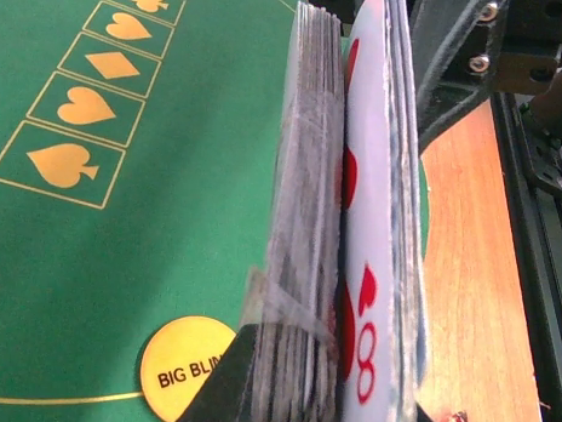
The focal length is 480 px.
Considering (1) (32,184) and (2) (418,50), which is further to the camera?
(1) (32,184)

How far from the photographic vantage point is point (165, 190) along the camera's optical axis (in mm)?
264

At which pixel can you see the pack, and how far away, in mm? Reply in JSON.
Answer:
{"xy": [307, 252], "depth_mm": 65}

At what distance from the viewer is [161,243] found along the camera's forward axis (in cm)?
24.5

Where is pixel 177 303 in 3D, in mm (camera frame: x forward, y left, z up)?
(230, 49, -44)

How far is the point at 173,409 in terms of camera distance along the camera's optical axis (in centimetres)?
19.9

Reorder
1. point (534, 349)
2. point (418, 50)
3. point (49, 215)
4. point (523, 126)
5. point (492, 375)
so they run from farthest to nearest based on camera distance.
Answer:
point (523, 126)
point (534, 349)
point (492, 375)
point (49, 215)
point (418, 50)

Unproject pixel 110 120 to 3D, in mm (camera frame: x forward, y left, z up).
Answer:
(278, 100, 53)

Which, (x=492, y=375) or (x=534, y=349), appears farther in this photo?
(x=534, y=349)

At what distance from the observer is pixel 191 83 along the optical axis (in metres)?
0.33

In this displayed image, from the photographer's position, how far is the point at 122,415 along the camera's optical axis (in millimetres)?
193

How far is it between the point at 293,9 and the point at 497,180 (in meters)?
0.25

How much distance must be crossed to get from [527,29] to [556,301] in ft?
0.82

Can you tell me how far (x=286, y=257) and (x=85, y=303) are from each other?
0.575 ft

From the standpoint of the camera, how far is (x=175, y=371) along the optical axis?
0.21 m

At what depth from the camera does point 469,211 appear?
0.37 metres

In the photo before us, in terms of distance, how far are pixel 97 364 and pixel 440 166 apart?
29.8 cm

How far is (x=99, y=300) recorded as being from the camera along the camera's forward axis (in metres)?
0.22
